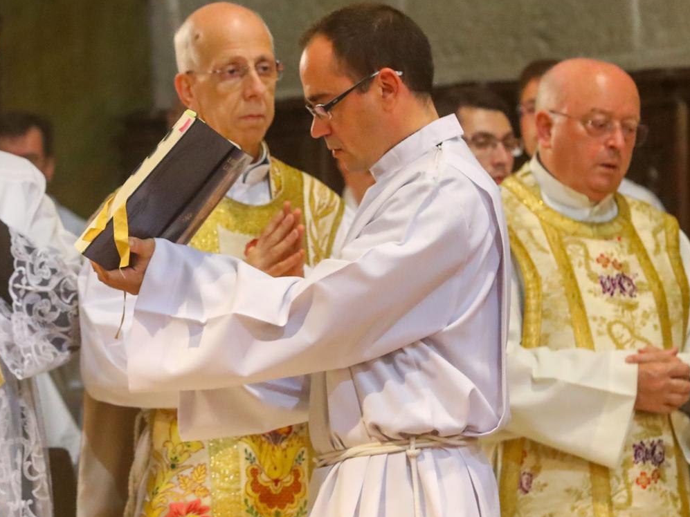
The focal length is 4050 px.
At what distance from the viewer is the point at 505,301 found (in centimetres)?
790

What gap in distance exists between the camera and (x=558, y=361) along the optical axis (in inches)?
381

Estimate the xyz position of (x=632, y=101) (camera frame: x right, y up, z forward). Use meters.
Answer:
(0.71, 0.39, 10.09)

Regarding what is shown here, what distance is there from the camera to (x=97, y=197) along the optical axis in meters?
17.4

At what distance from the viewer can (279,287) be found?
24.9 feet

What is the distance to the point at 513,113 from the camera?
15.3 metres

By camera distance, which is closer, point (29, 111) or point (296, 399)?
point (296, 399)

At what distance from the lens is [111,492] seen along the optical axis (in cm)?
946

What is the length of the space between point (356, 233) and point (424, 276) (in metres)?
0.40

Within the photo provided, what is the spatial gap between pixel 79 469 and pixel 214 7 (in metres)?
1.16

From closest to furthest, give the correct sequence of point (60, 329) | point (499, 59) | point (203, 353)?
point (203, 353) → point (60, 329) → point (499, 59)

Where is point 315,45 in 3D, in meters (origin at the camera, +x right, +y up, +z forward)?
(-0.06, 0.42, 8.00)

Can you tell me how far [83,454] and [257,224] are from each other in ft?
2.24

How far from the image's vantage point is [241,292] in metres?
7.60

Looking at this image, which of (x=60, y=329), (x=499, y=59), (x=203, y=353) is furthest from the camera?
(x=499, y=59)

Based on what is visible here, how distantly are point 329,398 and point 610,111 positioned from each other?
2376 mm

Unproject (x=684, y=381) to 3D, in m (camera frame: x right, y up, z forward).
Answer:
(0.81, -0.30, 9.72)

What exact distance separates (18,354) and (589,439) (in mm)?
1388

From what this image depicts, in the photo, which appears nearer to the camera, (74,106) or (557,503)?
(557,503)

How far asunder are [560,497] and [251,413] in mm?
1860

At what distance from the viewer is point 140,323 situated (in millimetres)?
7671

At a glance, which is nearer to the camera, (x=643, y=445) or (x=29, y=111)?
(x=643, y=445)

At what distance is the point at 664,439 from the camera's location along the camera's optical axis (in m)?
9.96
